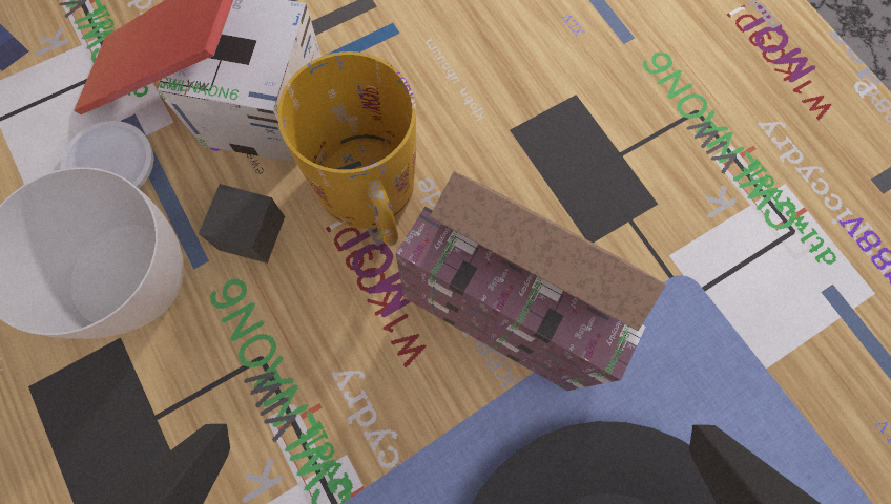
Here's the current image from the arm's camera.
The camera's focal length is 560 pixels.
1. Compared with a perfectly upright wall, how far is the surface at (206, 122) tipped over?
0°
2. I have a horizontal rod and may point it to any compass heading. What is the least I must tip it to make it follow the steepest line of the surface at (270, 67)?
0°
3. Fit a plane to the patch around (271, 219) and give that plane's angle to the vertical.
0°
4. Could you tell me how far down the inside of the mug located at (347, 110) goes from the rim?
10.6 cm
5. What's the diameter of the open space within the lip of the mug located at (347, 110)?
7.8 cm
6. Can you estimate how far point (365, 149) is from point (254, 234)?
11.5 cm
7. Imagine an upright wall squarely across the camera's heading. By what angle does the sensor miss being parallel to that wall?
73°
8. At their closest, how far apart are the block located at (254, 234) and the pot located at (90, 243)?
1.5 cm
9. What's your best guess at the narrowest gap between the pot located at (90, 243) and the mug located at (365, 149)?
9.3 cm
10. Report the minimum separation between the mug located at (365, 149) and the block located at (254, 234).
2.7 cm
